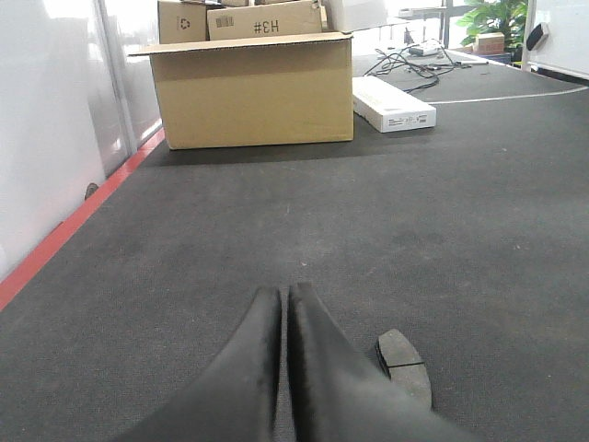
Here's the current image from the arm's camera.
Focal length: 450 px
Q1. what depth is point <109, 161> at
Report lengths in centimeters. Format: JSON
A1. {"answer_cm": 105.0}

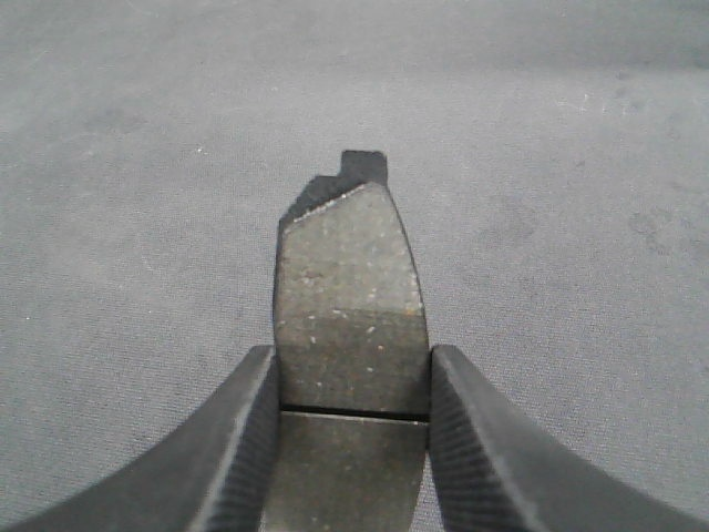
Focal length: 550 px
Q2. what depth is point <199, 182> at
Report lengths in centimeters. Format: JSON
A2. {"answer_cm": 53.6}

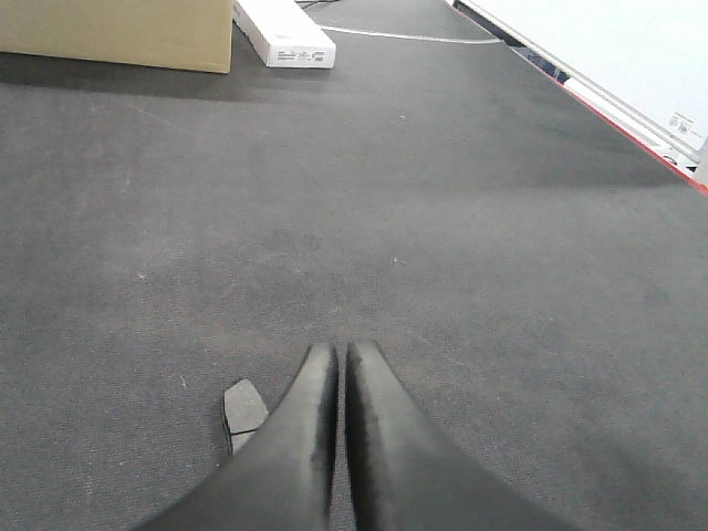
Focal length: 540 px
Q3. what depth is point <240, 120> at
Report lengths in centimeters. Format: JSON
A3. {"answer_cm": 85.4}

